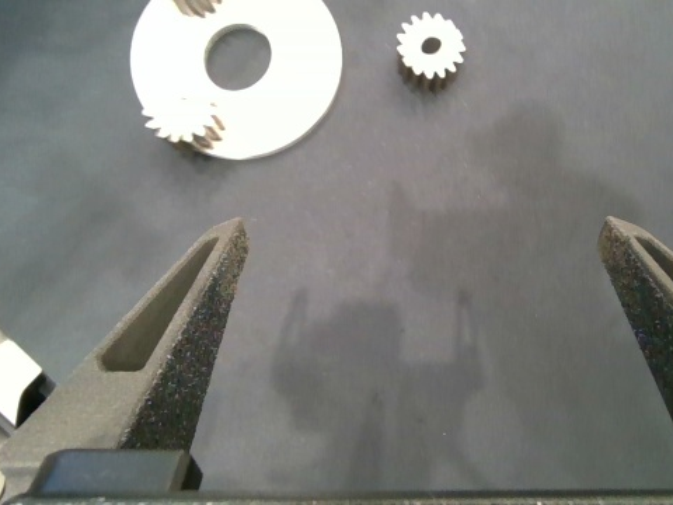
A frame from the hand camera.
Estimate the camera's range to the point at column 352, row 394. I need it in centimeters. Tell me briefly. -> The depth is 29.3 centimeters.
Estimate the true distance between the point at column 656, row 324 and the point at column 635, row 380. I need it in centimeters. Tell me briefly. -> approx 23.6 centimeters
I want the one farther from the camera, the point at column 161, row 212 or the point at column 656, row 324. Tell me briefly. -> The point at column 161, row 212, by depth.
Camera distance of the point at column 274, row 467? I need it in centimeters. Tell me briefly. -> 29.3 centimeters or so.
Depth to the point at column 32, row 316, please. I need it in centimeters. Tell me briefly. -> 31.6 centimeters from the camera.
